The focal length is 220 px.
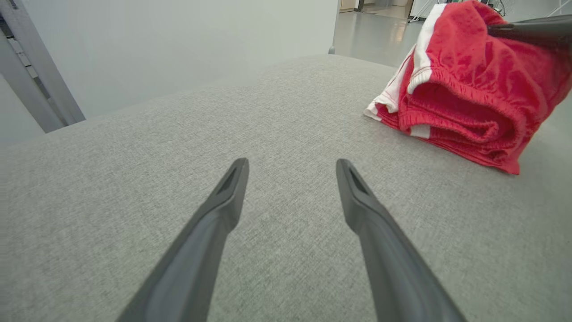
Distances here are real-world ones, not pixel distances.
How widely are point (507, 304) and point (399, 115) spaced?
0.540 feet

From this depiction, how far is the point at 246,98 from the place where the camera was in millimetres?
279

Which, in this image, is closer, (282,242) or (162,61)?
(282,242)

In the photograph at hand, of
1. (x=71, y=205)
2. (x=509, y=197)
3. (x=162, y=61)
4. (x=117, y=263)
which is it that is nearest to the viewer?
(x=117, y=263)

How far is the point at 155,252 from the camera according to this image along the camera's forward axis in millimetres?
119

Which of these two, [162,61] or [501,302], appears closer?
[501,302]

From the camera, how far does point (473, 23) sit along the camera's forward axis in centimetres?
20.1

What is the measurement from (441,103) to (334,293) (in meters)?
0.192

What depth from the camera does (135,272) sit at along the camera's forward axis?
11.1 cm

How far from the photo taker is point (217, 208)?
2.88 inches

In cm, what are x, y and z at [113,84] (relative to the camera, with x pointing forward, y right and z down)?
(48.0, -39.0, -15.7)

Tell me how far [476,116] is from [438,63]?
5.9 cm

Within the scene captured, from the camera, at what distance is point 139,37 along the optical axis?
18.63 inches

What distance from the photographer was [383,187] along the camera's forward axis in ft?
0.558

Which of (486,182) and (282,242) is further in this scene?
(486,182)

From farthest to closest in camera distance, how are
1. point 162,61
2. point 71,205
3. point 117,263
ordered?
point 162,61 → point 71,205 → point 117,263

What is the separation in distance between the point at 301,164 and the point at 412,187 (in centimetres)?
9.0

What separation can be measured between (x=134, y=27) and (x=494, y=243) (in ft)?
2.163

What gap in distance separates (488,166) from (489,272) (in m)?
0.115

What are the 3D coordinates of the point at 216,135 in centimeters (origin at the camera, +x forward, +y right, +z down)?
(20.8, -6.6, -1.7)

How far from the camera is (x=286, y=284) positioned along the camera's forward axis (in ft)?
0.368

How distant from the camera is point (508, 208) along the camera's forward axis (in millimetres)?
165

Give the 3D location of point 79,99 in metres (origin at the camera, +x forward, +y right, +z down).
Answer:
(0.449, -0.442, -0.116)
